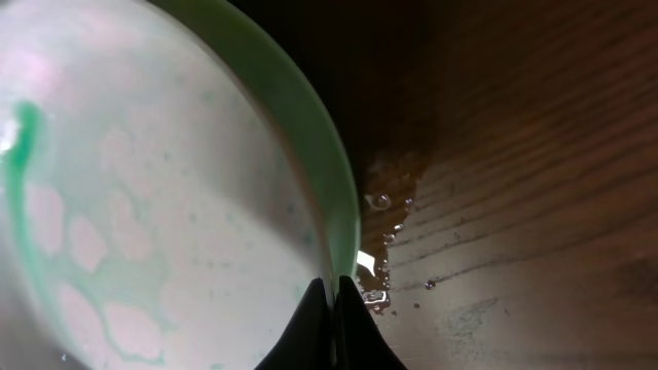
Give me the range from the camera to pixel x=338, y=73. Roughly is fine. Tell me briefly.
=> The camera is 0.12 metres from pixel x=338, y=73.
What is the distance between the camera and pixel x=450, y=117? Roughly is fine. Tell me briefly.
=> It's about 0.12 metres away.
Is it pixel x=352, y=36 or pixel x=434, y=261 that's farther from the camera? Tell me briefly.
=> Probably pixel x=434, y=261.
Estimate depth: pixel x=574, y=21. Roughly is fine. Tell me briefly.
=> 0.11 metres, roughly.
